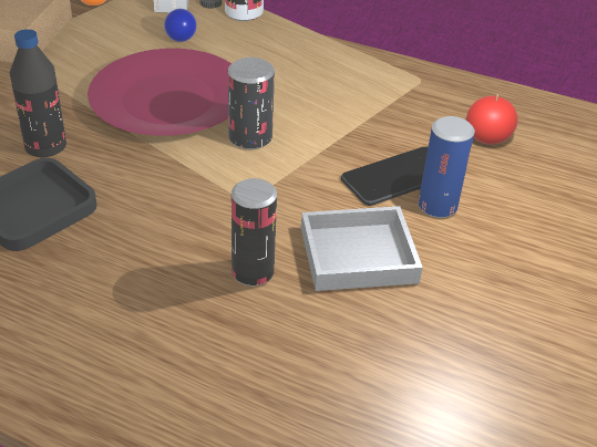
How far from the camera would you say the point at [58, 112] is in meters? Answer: About 1.21 m
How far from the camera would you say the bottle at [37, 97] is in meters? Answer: About 1.17 m
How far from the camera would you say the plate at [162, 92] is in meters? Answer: About 1.37 m
